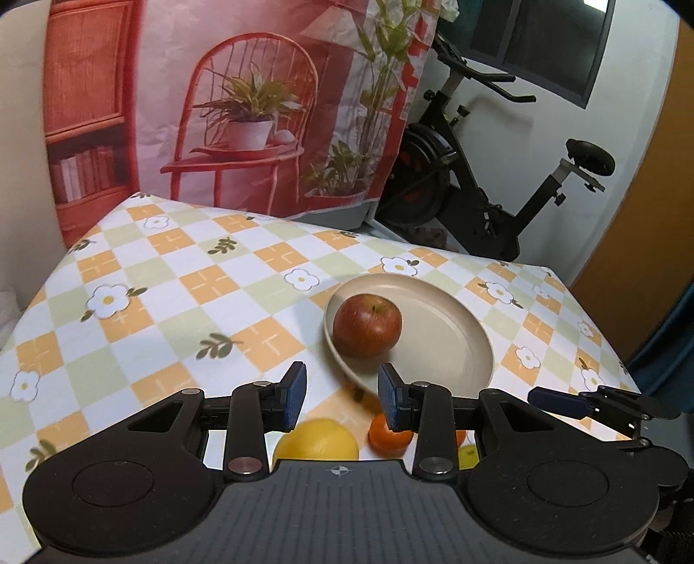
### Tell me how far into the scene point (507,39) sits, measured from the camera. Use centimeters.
about 108.2 cm

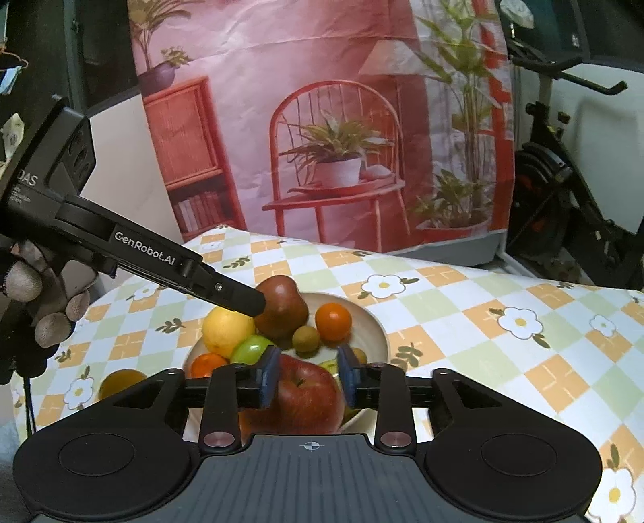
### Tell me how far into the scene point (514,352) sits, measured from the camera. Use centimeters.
about 23.7 cm

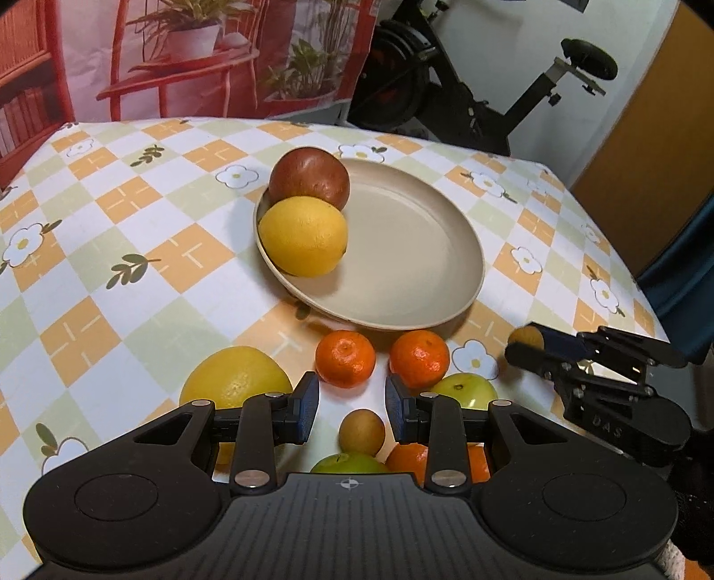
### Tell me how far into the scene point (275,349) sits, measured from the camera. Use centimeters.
about 21.4 cm

